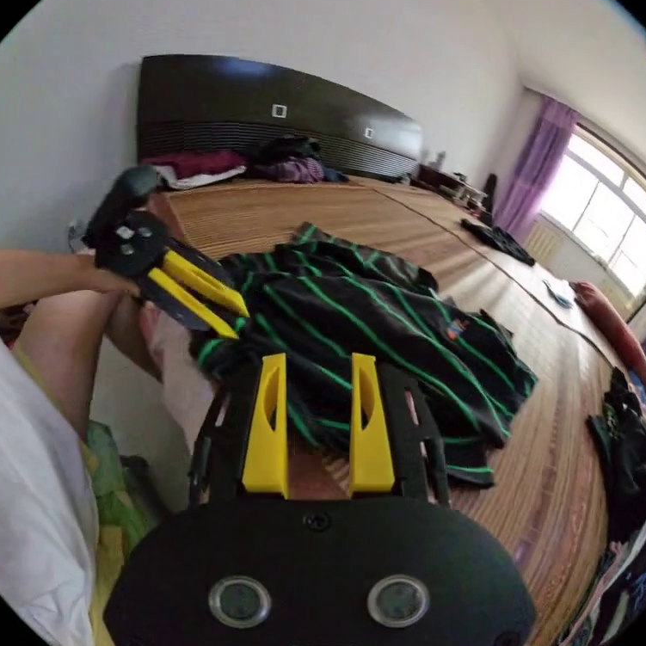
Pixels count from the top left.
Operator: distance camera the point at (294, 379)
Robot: About 28.3 cm
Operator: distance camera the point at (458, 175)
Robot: About 229.6 cm
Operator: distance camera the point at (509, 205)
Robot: About 313.5 cm
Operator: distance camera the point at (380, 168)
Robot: About 178.7 cm
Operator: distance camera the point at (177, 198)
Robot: About 63.5 cm
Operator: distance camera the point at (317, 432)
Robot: About 25.5 cm
